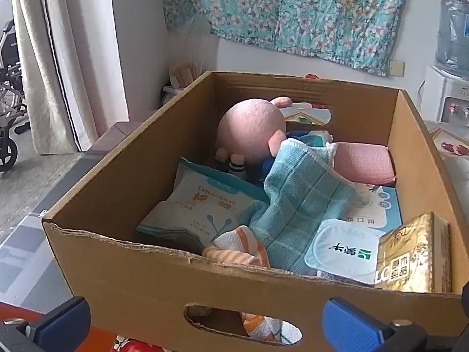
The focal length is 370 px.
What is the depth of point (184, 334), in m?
0.256
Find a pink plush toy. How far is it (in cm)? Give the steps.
Position in the image: (250, 128)
Edge pixels: (246, 165), (257, 98)
Size in the image = √((257 − 246)² + (165 − 98)²) = 68 px
Physical size ≈ 8.7 cm
Depth = focal length × physical size / size in the image = 370 × 8.7 / 68 = 47.3 cm
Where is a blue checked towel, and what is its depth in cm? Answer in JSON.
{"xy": [301, 199], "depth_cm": 36.2}
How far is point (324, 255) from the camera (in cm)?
27.0
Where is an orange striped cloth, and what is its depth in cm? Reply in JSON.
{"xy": [237, 250], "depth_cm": 29.9}
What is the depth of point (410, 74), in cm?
174.8
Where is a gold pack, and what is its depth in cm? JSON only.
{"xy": [415, 260], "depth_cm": 20.9}
